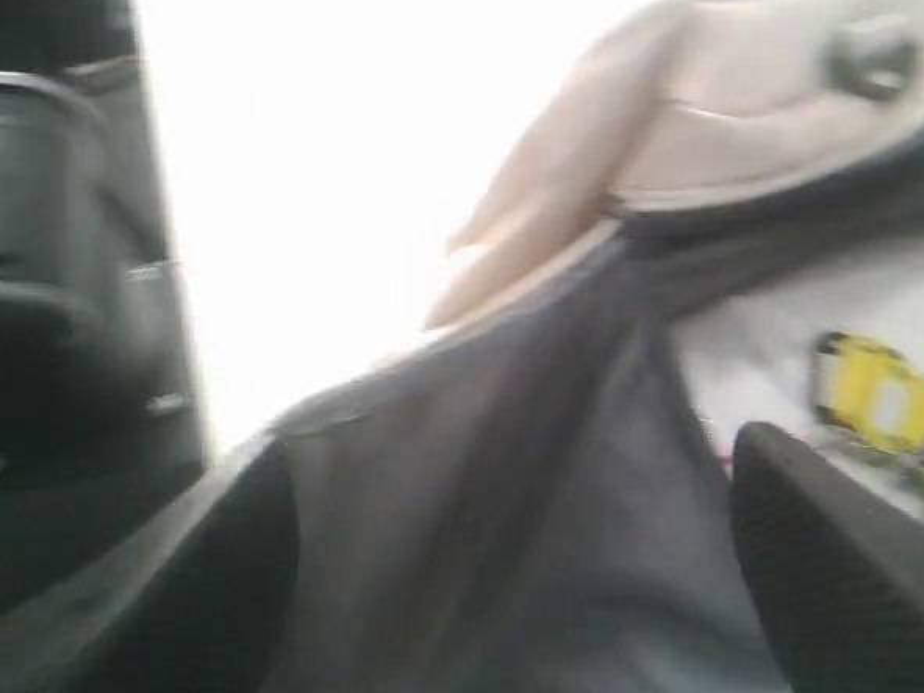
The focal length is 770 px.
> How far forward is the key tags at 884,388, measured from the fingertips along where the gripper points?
~21.2 centimetres
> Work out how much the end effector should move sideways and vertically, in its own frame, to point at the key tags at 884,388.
17.5 centimetres to the right and 9.3 centimetres down
